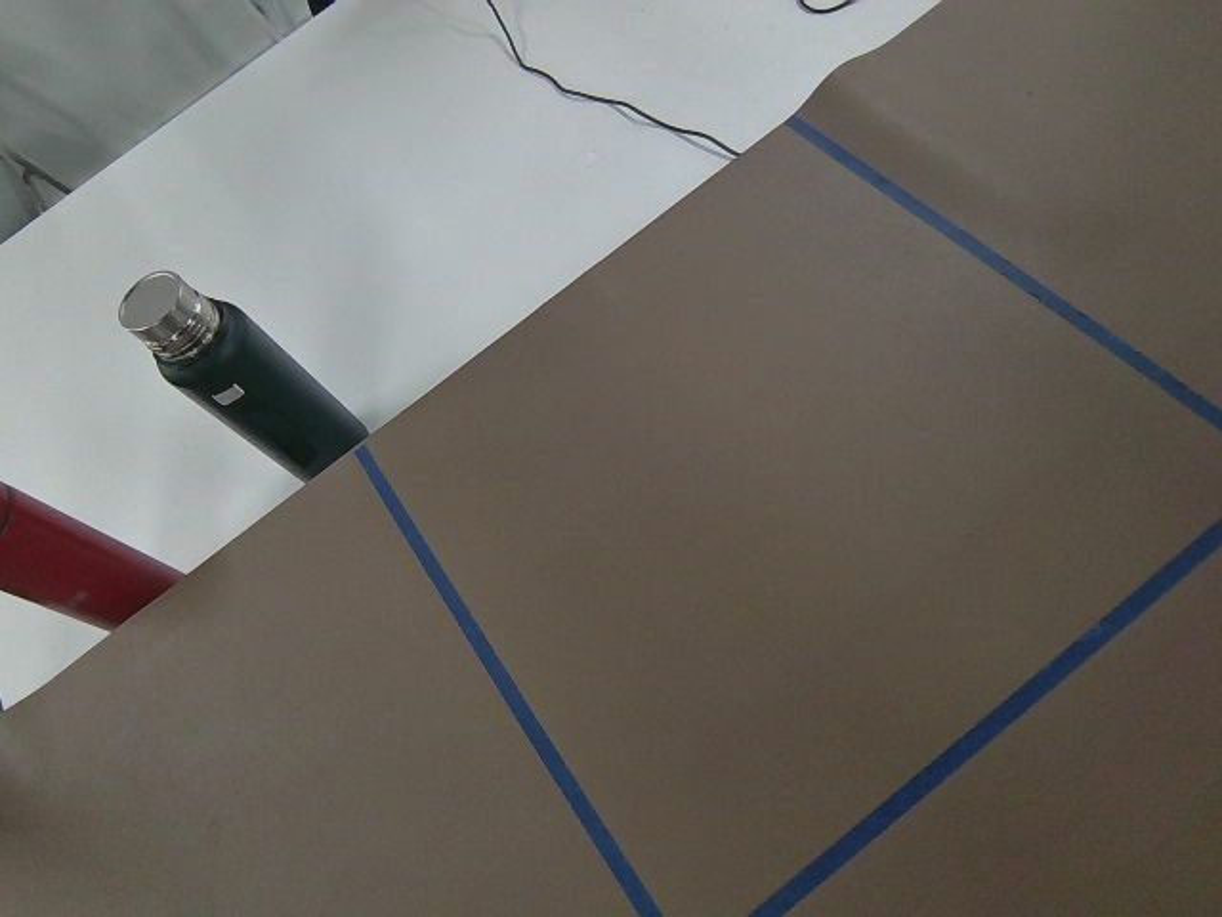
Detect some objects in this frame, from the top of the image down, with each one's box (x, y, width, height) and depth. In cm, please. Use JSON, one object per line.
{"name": "dark green thermos bottle", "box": [118, 271, 251, 209], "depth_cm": 58.8}
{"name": "red bottle", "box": [0, 481, 183, 148], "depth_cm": 57.1}

